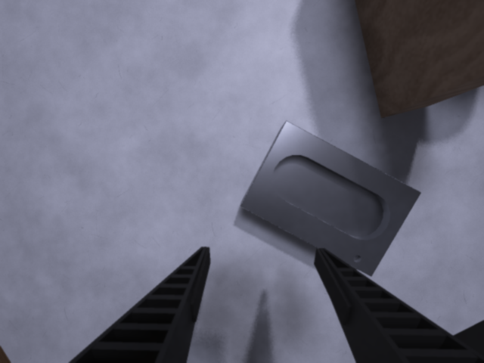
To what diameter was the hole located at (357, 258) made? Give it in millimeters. 6 mm
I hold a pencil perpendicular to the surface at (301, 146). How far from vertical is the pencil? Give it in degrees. 0 deg
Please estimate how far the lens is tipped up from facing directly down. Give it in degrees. 3 deg
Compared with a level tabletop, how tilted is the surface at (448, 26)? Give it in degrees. 90 deg
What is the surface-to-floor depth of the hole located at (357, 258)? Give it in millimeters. 3 mm
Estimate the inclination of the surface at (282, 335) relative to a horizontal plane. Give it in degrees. 0 deg
